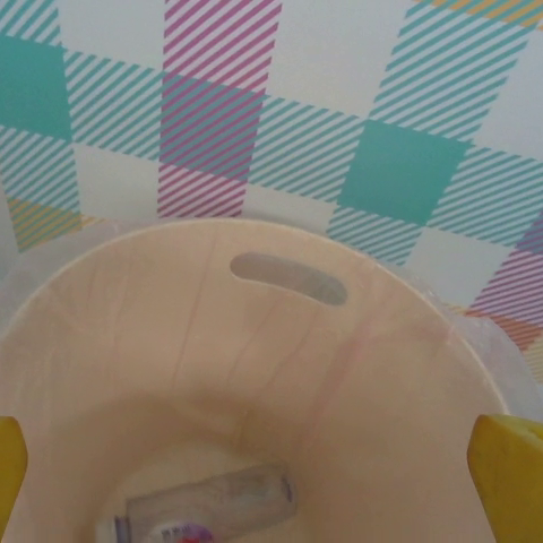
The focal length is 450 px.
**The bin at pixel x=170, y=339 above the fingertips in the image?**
yes

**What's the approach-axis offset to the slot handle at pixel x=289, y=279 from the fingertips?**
232 mm

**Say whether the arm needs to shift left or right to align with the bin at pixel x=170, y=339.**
left

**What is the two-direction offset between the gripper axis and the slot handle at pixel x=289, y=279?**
right: 35 mm / down: 80 mm

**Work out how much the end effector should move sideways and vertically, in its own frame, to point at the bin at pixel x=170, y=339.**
left: 58 mm / down: 133 mm

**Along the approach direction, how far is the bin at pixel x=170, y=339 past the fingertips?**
230 mm

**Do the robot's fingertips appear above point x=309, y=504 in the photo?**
yes

